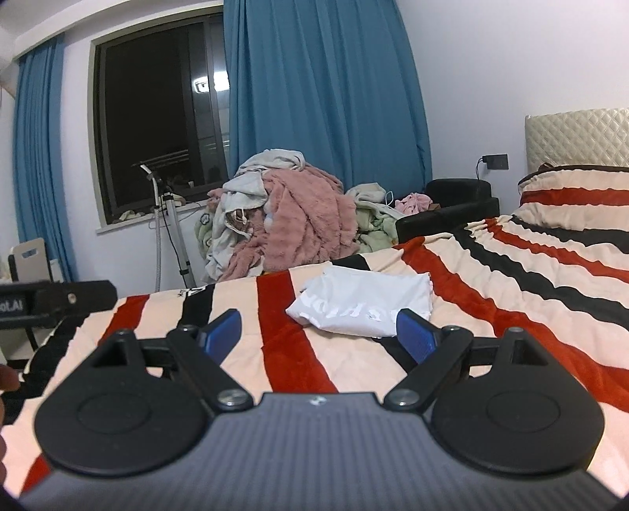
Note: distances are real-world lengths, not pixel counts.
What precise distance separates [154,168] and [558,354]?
2.194 meters

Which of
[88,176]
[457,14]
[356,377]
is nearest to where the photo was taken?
[356,377]

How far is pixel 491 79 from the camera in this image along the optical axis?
1.274 m

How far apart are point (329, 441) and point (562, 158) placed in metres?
1.417

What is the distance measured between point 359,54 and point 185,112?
4.310 feet

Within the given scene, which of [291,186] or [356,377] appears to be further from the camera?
[291,186]

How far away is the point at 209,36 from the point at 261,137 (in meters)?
0.966

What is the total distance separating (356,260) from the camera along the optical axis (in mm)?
811

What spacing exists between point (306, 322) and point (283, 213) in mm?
794

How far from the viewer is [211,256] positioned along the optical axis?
1.455 metres

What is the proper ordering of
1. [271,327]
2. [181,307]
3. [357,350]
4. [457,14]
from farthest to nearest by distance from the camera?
[457,14], [181,307], [271,327], [357,350]

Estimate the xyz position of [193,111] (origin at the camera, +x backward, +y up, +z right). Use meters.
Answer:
(-1.749, 0.931, -0.879)

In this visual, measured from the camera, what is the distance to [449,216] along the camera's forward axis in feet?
4.445

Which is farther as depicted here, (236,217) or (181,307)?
(236,217)

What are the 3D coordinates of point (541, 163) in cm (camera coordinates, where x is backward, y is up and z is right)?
(-103.2, 37.6, 103.1)

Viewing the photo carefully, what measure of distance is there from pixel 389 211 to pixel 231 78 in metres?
1.297

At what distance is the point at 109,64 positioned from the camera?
1424 millimetres

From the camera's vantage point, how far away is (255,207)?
1.359 m

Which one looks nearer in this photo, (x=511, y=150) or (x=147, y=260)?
(x=511, y=150)

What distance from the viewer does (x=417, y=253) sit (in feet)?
2.564

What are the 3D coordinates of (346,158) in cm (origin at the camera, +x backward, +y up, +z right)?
(-189.1, 57.2, 18.2)

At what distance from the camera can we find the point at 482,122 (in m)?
1.467

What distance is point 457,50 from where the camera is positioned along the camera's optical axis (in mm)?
1427
